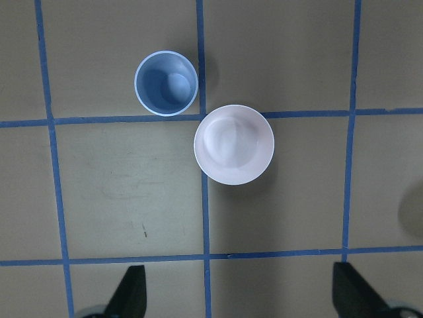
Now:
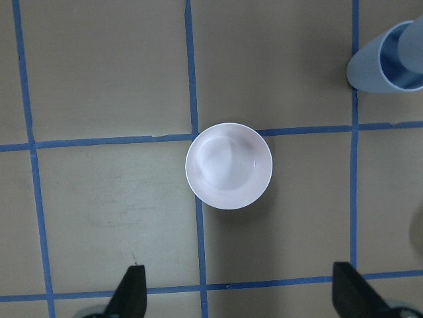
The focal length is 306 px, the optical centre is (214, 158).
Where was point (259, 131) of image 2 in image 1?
[263, 113]
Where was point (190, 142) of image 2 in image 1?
[198, 122]
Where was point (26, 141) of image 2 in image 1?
[45, 117]
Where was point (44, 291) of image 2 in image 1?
[61, 257]
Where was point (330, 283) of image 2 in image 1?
[323, 256]
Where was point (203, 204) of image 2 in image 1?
[209, 179]
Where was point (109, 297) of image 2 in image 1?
[120, 263]
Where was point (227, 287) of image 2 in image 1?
[229, 256]
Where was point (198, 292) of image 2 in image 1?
[202, 261]
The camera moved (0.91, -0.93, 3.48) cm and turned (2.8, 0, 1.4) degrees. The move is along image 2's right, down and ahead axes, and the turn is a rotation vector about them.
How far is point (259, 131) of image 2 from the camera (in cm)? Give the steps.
Same point in image 1: (263, 113)
Lens distortion: small
Without the rotation = (263, 113) rotated by (-2.8, 0, -1.4) degrees = (262, 127)
Disparity in y = 127 - 131 = -4 px, too small to triangulate
Depth ~ 45.8 cm
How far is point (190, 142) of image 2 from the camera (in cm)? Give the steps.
Same point in image 1: (198, 122)
Lens distortion: small
Without the rotation = (198, 122) rotated by (-2.8, 0, -1.4) degrees = (197, 137)
Disparity in x = 197 - 190 = 7 px, too small to triangulate
Depth ~ 45.8 cm
